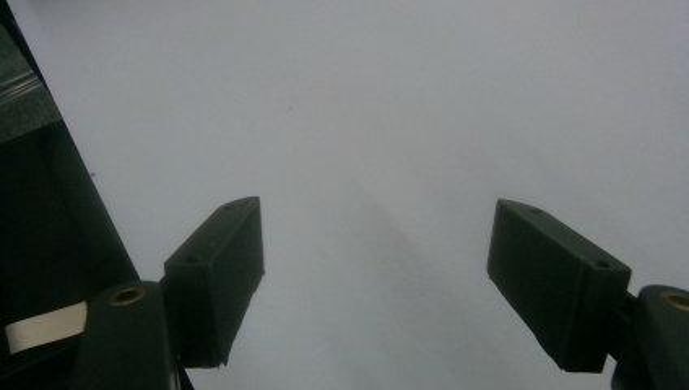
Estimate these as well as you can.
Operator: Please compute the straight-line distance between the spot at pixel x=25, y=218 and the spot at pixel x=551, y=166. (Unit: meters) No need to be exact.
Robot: They're about 0.35 meters apart.
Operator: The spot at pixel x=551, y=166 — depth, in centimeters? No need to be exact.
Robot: Roughly 22 centimeters.
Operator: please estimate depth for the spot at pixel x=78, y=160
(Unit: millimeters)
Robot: Depth: 243 millimeters.
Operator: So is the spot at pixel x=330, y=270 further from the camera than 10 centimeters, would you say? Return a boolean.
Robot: True
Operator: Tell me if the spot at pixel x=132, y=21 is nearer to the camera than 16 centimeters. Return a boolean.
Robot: False
